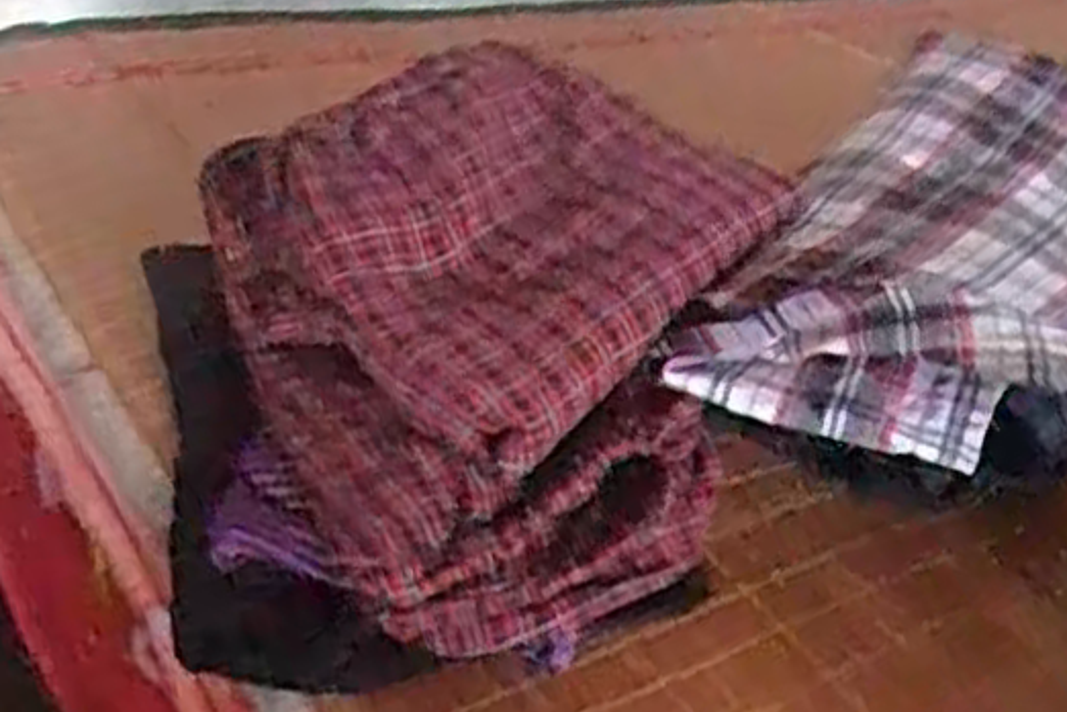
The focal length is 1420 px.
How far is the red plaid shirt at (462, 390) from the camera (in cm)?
60.2
